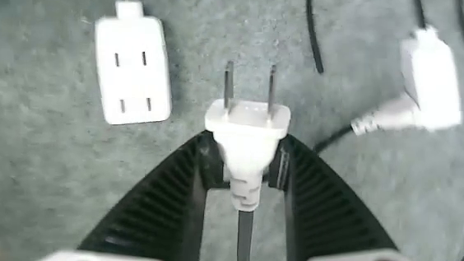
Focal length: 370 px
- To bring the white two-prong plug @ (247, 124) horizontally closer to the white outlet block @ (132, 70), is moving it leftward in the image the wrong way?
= no
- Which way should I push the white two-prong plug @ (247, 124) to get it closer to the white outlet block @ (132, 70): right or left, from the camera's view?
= left
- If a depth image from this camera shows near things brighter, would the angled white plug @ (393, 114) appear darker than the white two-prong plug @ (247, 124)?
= yes
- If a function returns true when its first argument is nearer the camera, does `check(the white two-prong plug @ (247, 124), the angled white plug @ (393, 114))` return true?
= yes
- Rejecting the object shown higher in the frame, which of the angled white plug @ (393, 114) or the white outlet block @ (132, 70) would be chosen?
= the angled white plug
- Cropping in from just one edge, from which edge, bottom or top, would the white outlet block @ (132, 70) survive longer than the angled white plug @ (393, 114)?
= bottom
